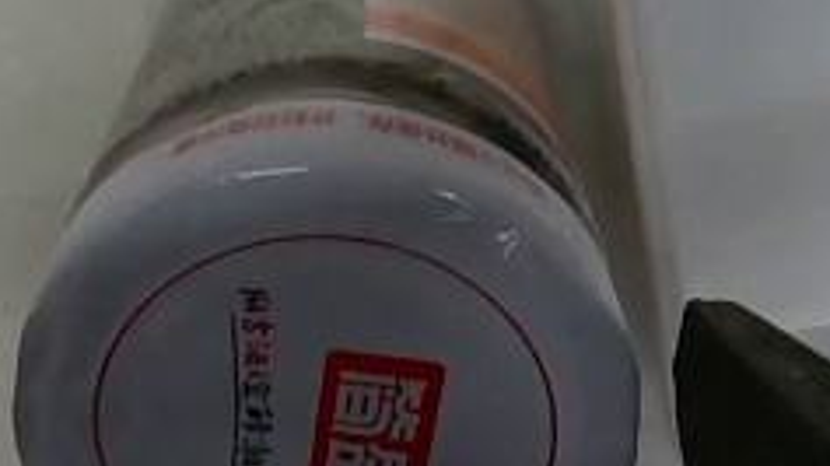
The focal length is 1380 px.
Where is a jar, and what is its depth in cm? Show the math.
Location: (330, 369)
Endpoints: (20, 386), (586, 215)
Size in the image = sqrt((586 - 20)^2 + (386 - 215)^2) = 591 px
Actual size ≈ 5.7 cm
Distance from the camera = focal length * actual size / size in the image = 1380 * 5.7 / 591 = 13.3 cm
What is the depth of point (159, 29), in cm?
19.5
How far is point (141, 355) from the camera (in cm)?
12.8
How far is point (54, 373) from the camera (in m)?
0.130
